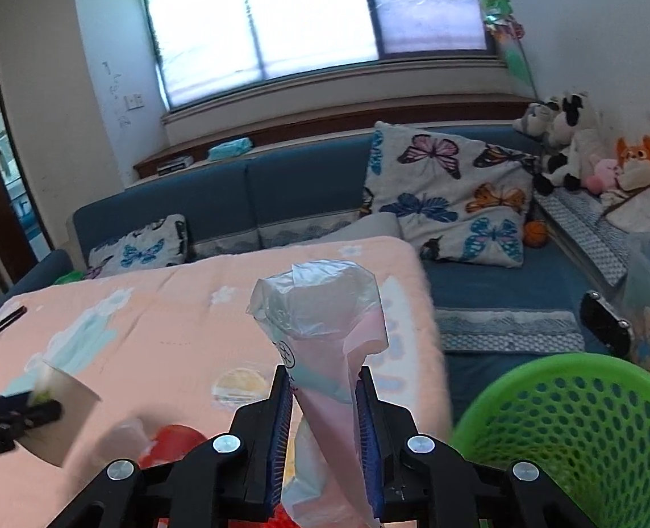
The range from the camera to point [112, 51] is 4.6 feet.
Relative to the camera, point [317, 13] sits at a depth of 5.3 feet.
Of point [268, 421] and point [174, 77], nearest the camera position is point [268, 421].
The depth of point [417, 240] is 3.5 feet.
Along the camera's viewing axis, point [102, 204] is 4.8 feet out.
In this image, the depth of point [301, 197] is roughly 4.3 feet.
